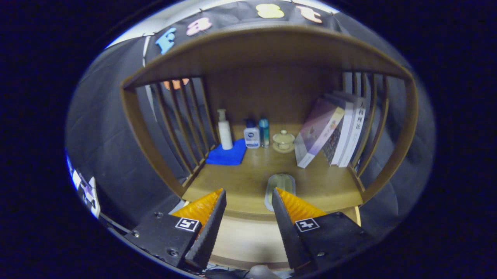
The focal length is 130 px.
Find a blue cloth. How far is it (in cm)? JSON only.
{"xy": [223, 157], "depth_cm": 44.6}
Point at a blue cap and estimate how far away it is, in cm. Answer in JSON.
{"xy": [263, 122], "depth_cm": 45.4}
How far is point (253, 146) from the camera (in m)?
0.520
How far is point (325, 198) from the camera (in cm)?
25.7
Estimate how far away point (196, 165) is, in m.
0.413
